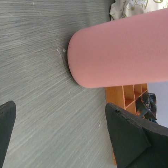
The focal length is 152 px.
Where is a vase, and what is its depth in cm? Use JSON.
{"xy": [142, 49], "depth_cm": 20.7}
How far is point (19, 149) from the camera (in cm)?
20.5
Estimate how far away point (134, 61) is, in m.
0.22
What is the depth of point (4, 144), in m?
0.12
